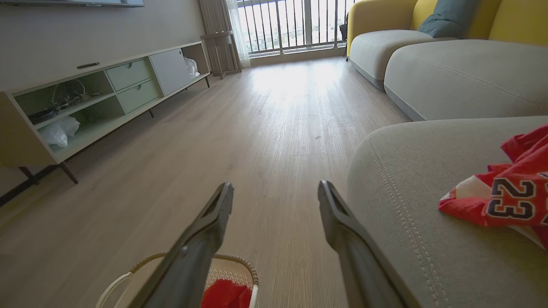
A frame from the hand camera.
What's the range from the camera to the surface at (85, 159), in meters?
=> 1.315 m
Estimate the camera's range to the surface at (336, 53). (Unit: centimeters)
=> 308.7 cm
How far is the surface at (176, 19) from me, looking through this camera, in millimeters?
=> 2382 mm
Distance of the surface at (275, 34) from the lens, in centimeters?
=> 324.0 cm
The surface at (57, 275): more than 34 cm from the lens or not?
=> Yes
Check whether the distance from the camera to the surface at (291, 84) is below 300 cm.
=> Yes
